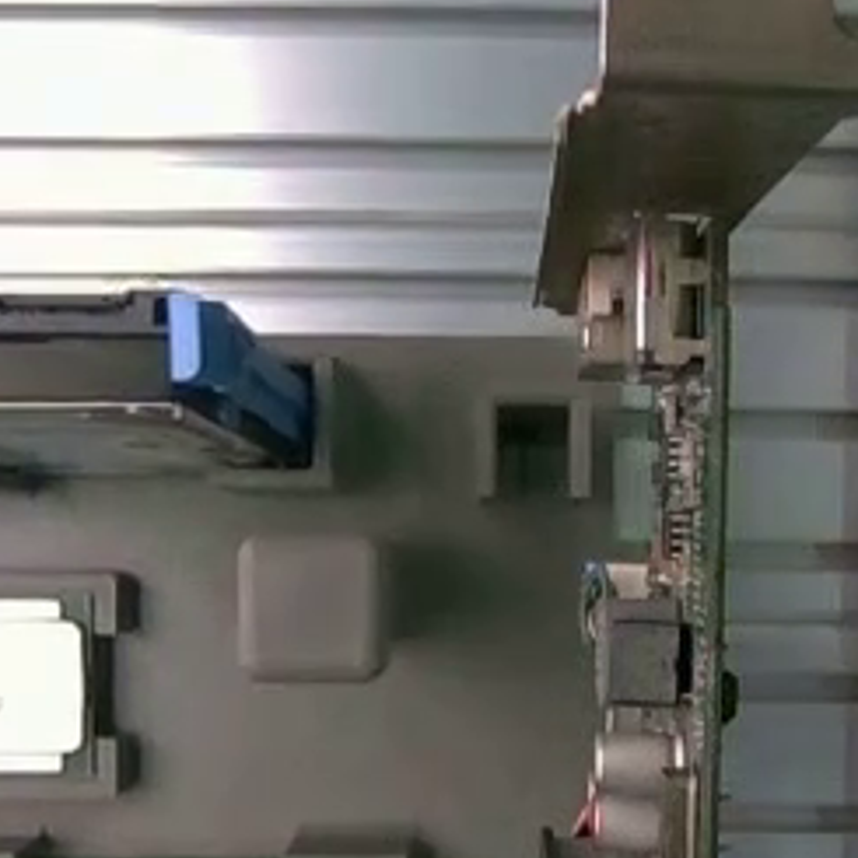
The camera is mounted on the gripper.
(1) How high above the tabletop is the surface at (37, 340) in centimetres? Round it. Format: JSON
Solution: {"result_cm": 15}
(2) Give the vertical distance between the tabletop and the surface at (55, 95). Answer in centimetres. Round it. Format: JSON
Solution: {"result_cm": 0}
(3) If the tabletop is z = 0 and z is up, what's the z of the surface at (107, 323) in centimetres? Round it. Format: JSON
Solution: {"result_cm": 15}
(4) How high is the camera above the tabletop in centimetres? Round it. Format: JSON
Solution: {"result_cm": 41}
